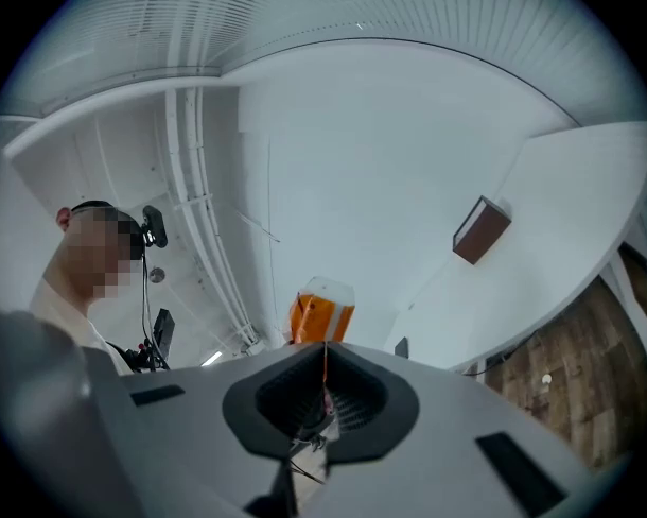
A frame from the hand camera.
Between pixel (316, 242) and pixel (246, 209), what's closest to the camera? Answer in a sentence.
Measured from the camera, the closer of pixel (316, 242) and pixel (246, 209) is pixel (316, 242).
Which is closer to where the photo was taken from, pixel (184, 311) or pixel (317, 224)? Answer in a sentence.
Comparing pixel (184, 311) and pixel (317, 224), the smaller distance from the camera belongs to pixel (317, 224).
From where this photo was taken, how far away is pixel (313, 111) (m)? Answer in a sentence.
Relative to the camera, pixel (313, 111) sits at a depth of 0.79m.
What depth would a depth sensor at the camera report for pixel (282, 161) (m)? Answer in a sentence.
The camera depth at pixel (282, 161) is 1.14m.
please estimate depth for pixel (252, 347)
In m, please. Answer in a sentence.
The depth of pixel (252, 347) is 4.52m.
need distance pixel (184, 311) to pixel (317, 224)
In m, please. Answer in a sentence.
Measured in 3D, the distance from pixel (184, 311) to pixel (317, 224) is 3.71m.
